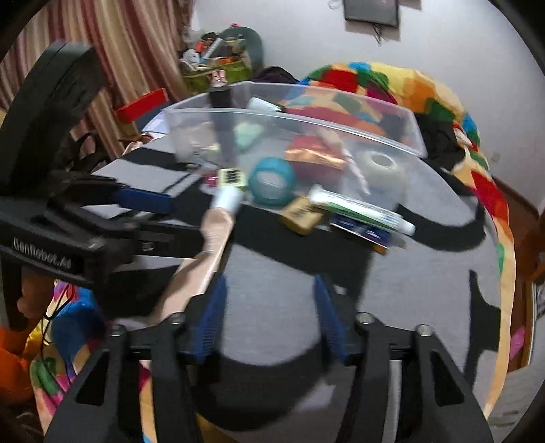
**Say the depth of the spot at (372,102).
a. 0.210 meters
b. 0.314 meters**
a.

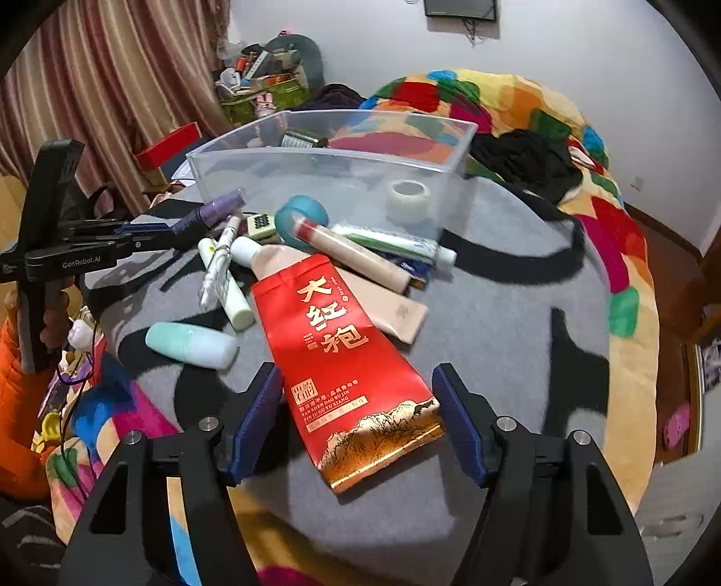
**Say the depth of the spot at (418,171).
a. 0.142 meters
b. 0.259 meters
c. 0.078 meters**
a.

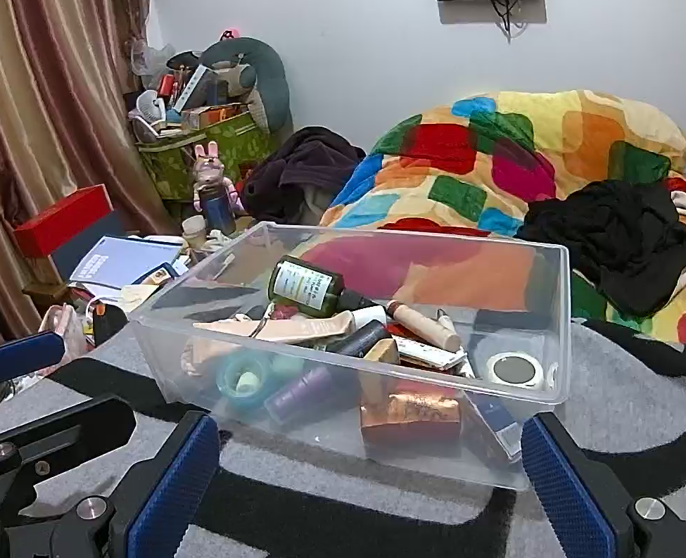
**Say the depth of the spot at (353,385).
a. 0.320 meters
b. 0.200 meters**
b.

